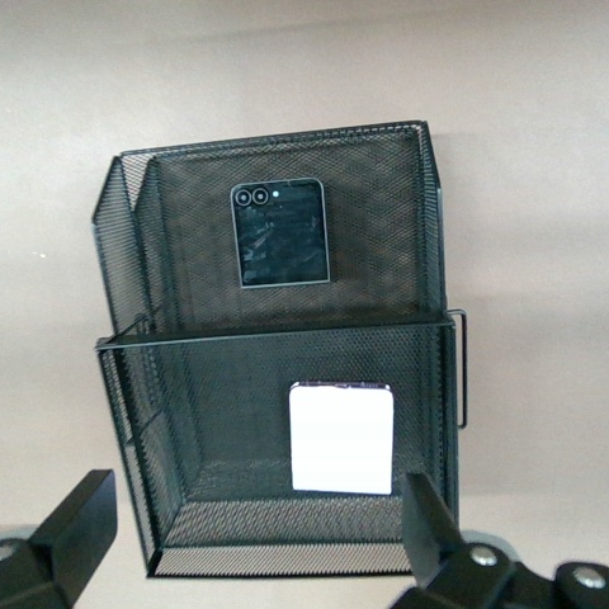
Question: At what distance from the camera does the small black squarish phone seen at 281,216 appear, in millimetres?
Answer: approximately 380 millimetres

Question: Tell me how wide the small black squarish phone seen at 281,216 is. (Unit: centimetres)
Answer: approximately 7.1 centimetres

